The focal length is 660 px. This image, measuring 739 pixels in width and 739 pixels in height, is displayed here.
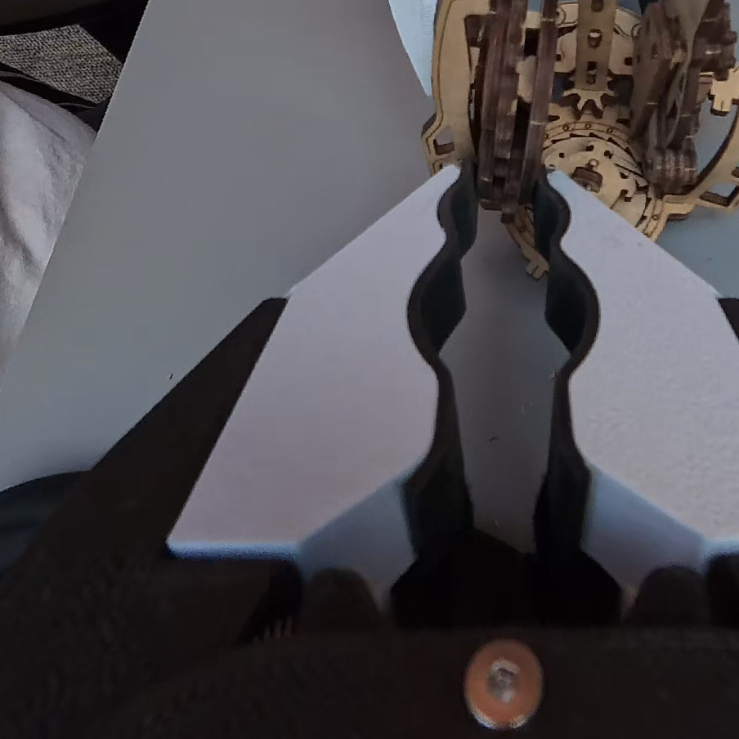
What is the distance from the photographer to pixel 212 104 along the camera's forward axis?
0.764 ft

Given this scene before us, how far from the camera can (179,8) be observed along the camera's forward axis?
251 mm

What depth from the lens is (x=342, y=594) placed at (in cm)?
6.7

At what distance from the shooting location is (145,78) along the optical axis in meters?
0.25

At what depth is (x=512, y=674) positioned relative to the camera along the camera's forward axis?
0.06m

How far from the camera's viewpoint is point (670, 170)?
4.90 inches

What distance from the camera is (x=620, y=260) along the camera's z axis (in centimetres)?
9.5

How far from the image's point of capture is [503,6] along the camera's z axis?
4.43 inches

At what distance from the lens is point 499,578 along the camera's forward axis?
15.6 centimetres
